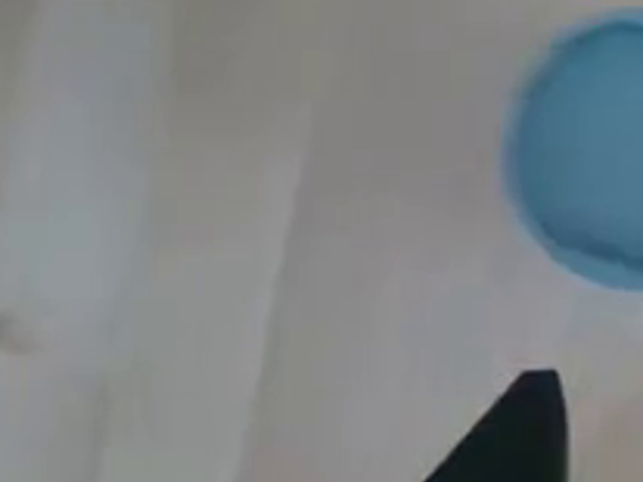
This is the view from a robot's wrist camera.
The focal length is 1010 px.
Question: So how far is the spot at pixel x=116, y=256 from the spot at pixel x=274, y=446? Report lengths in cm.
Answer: 8.0 cm.

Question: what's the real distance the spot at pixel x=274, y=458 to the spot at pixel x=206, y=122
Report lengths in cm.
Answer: 11.0 cm.

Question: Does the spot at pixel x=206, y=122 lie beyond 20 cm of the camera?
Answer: Yes.

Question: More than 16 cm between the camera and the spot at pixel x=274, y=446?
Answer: Yes.

